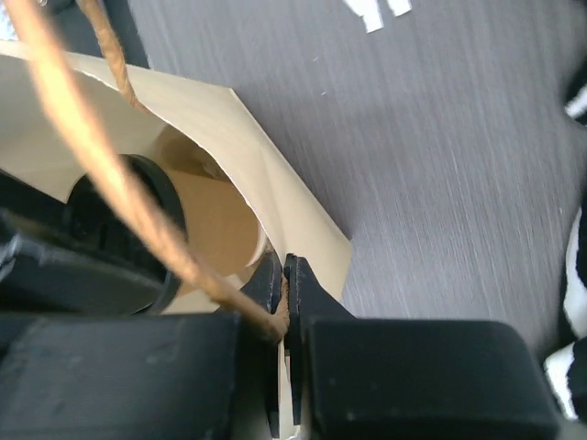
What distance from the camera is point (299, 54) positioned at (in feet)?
1.192

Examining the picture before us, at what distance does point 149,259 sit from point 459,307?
34.8 cm

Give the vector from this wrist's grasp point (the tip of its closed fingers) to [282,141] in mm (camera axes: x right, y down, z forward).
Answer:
(-10, -102, 237)

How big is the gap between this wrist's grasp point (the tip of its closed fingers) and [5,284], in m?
0.093

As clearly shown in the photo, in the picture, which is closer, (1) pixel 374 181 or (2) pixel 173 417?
(2) pixel 173 417

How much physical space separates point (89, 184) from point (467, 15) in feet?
1.151

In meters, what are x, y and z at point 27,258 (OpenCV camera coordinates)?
(-0.077, 0.011, 0.102)

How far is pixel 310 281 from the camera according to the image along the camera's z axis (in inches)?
4.29

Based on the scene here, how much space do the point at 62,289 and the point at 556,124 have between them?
412 millimetres

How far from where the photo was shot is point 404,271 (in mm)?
397

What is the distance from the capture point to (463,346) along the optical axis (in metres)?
0.033

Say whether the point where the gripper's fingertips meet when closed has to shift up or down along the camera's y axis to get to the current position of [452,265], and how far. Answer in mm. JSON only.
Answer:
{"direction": "down", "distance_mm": 31}

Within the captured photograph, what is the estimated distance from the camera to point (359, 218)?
0.392 metres

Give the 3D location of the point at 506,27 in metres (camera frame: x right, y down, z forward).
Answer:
(0.196, -0.178, 0.329)

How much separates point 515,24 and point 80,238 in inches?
15.56

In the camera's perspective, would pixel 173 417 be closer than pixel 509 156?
Yes

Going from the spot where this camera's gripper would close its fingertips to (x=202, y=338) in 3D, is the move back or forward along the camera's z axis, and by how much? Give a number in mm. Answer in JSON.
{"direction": "back", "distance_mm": 110}

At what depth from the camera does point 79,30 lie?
1.289ft

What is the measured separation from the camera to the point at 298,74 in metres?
0.368

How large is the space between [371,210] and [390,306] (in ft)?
0.376

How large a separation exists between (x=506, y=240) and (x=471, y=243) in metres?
0.034

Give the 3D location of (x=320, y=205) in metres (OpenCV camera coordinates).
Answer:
(0.028, -0.015, 0.393)

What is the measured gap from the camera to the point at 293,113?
1.239 ft

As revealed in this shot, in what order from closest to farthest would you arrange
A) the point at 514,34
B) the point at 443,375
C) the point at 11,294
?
1. the point at 443,375
2. the point at 11,294
3. the point at 514,34

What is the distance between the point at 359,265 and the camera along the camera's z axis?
15.89 inches

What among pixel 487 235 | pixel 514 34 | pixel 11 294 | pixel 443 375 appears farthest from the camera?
pixel 487 235
